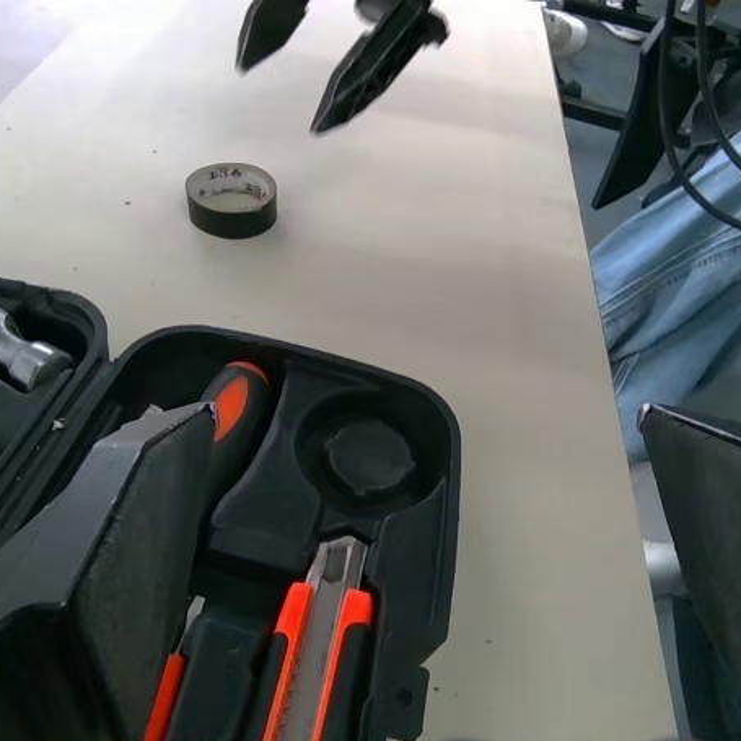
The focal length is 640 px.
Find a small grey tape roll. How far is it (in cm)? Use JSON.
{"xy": [233, 196], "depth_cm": 35.9}
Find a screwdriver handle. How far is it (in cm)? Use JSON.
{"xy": [236, 394], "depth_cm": 24.4}
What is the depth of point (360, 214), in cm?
38.2
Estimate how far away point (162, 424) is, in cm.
8.8
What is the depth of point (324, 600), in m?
0.208
